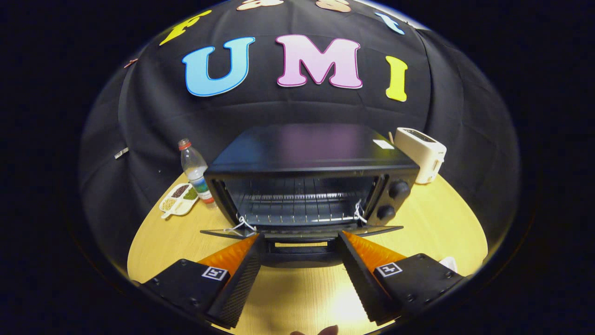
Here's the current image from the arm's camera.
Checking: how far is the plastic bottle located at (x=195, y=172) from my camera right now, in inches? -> 11.4 in
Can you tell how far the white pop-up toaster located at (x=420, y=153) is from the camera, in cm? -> 39.1 cm
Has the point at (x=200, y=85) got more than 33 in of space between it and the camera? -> No
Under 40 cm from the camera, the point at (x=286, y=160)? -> Yes
